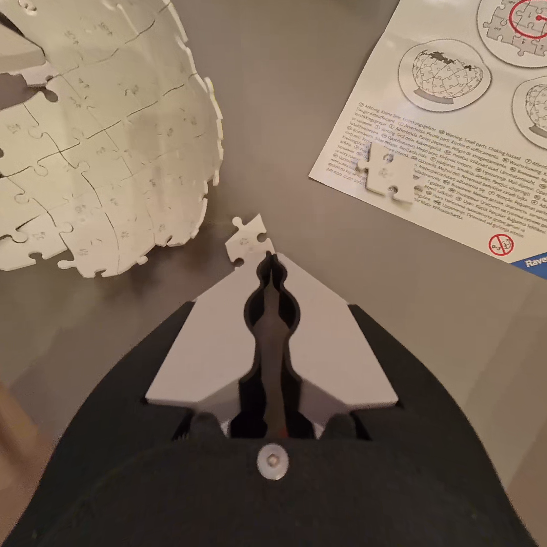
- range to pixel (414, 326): 6 inches
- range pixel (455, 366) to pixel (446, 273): 2 inches
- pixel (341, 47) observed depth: 7 inches
